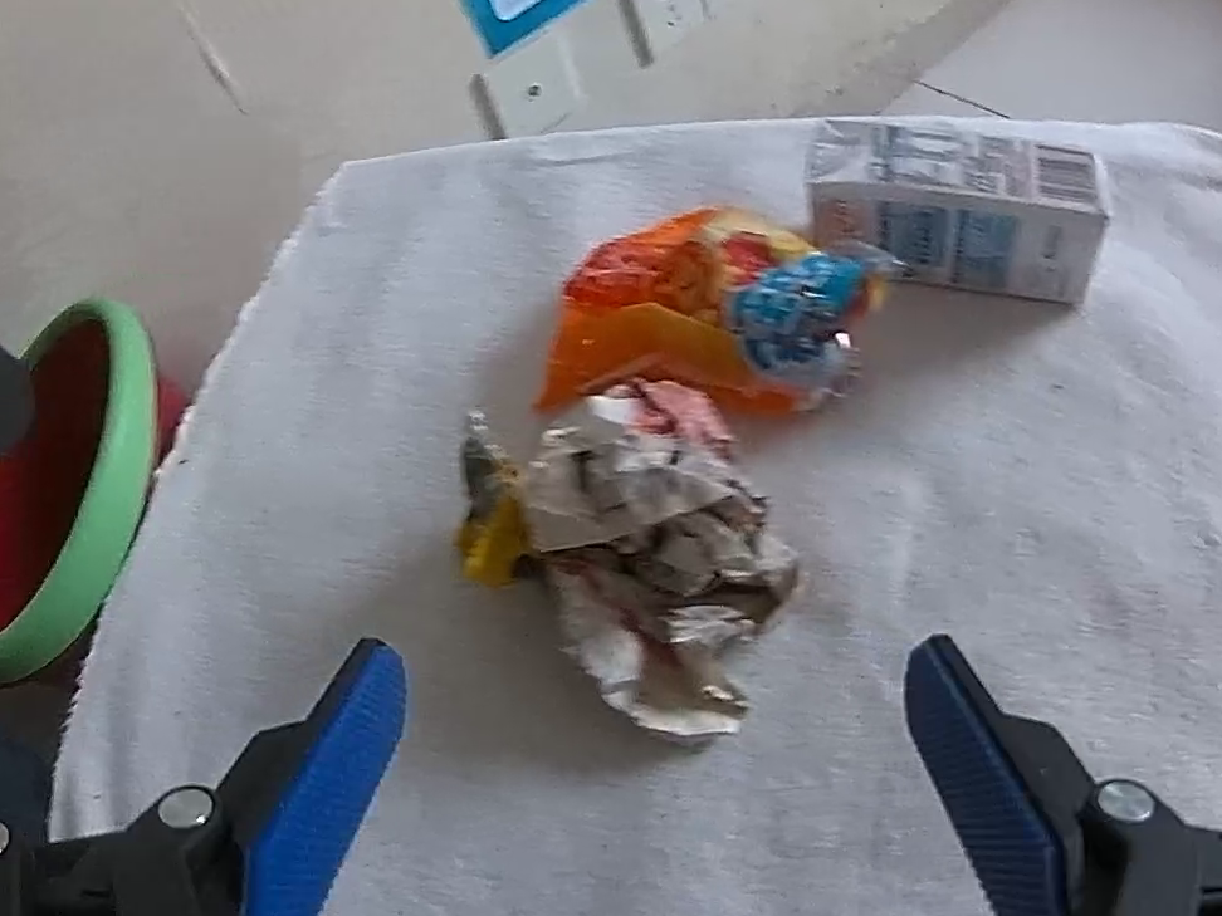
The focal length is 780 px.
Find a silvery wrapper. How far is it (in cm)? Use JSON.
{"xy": [664, 566], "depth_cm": 22.4}
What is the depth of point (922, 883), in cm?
18.5
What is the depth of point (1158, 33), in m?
1.02
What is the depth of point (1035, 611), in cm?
21.7
